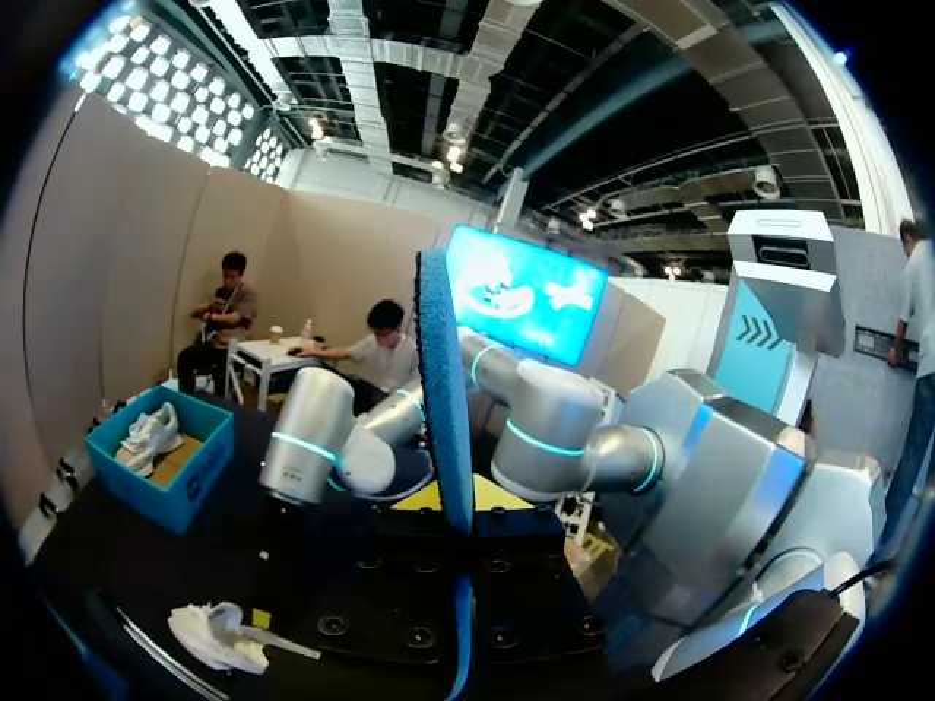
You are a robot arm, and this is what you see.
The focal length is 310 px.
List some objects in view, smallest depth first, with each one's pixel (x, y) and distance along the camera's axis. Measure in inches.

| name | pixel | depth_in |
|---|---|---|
| white table | [262, 358] | 60.0 |
| large blue screen | [514, 292] | 75.2 |

